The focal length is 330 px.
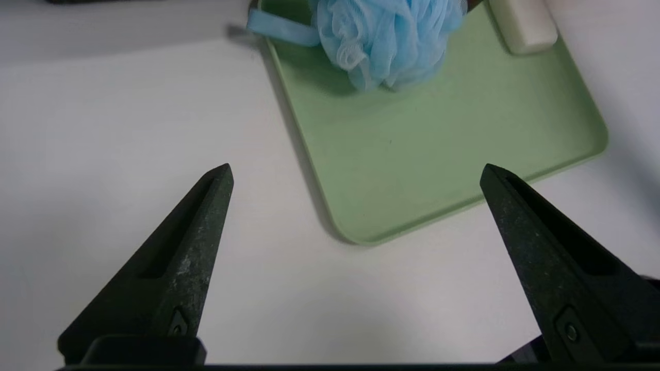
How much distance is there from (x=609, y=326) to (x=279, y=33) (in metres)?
0.288

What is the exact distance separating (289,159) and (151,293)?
0.233m

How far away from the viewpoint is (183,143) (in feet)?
0.908

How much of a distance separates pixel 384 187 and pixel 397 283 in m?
0.088

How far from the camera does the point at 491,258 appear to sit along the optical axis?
0.331m

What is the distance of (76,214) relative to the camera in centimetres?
24.4

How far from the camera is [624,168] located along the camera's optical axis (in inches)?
16.31

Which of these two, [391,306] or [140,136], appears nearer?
[140,136]

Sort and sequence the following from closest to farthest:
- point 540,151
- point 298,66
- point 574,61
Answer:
1. point 298,66
2. point 540,151
3. point 574,61

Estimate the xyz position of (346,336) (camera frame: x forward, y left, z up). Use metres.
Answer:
(0.275, -0.017, -0.127)

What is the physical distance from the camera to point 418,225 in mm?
306

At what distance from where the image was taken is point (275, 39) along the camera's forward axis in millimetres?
320

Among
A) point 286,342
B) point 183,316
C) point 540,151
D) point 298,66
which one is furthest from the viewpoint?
point 540,151

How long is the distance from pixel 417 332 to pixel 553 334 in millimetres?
231

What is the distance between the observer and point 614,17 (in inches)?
19.05

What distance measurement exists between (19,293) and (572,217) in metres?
0.509

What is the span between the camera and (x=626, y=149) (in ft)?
1.389

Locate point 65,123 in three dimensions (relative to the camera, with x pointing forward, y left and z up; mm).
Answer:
(256, 203, 46)

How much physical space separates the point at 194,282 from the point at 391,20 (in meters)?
0.236

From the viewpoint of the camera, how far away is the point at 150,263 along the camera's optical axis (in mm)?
77

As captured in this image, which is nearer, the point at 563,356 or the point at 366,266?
the point at 563,356

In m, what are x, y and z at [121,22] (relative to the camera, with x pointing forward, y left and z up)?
(0.287, 0.179, 0.140)

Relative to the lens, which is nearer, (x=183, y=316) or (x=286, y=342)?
(x=183, y=316)
